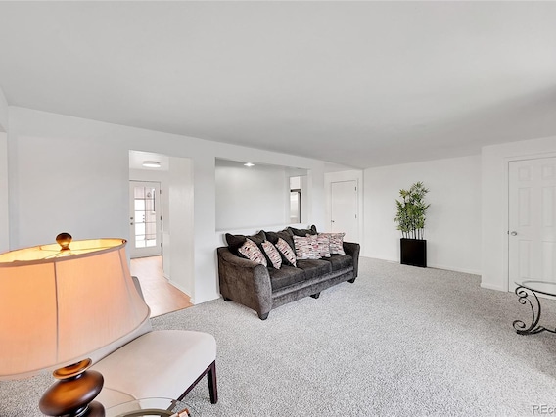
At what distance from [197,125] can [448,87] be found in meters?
2.51

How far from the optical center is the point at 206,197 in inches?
147

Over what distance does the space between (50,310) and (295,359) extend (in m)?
2.08

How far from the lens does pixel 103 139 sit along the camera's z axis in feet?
9.63

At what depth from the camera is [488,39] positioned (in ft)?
4.80

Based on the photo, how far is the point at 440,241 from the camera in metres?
5.35

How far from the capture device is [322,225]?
555 centimetres

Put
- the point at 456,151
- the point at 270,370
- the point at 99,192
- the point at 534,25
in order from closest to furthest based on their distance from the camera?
1. the point at 534,25
2. the point at 270,370
3. the point at 99,192
4. the point at 456,151

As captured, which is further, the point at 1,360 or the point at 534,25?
the point at 534,25

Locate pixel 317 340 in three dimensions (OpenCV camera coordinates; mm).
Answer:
(398, 1320, 2603)

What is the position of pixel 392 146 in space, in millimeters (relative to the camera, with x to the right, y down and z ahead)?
(1815, -988, 4113)

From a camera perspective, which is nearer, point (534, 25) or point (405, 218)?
point (534, 25)

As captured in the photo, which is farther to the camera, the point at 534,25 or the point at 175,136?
the point at 175,136

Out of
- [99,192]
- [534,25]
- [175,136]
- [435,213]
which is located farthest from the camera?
[435,213]

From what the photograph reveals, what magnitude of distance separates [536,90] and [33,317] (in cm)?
335

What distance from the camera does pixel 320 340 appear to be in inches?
102

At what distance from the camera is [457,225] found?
202 inches

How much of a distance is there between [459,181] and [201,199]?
4867 millimetres

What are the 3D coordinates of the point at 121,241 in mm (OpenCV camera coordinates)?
(-606, 127, 1020)

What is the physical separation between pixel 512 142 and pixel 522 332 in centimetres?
279

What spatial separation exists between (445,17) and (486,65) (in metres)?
0.71

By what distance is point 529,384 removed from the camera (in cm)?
192

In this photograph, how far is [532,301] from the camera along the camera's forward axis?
3.52 m
